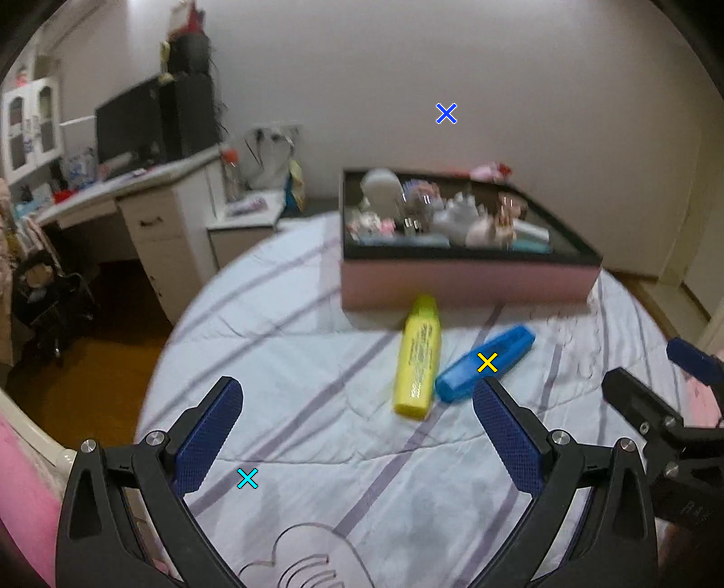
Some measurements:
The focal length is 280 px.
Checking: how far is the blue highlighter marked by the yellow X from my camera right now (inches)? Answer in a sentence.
Relative to the camera, the blue highlighter marked by the yellow X sits at a depth of 6.7 inches.

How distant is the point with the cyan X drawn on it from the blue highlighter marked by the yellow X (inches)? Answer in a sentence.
A string stretched from the blue highlighter marked by the yellow X to the point with the cyan X drawn on it would measure 6.4 inches.

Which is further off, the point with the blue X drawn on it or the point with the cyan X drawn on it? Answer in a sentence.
Of the point with the blue X drawn on it and the point with the cyan X drawn on it, the more distant from the viewpoint is the point with the blue X drawn on it.

